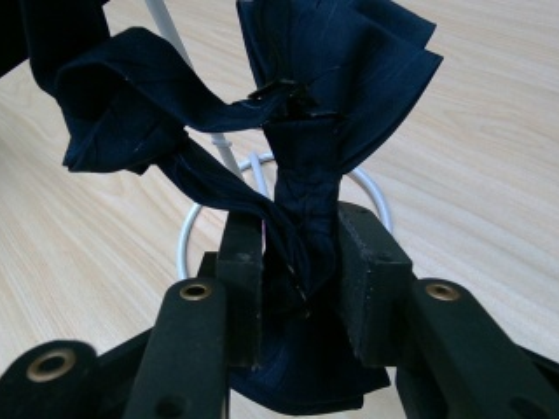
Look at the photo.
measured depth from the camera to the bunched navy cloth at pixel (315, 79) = 90 mm
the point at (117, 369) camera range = 62 mm
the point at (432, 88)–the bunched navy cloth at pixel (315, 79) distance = 227 mm
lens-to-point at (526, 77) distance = 270 mm
